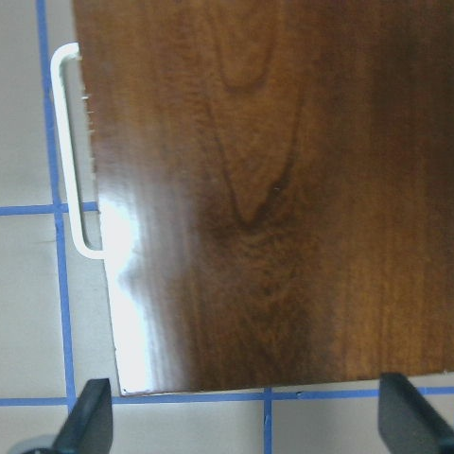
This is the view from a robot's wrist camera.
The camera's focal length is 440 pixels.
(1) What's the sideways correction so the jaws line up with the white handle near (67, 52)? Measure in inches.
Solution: It comes to 5.1in to the left.
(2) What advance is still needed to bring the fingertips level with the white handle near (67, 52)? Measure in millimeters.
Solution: Around 221mm forward.
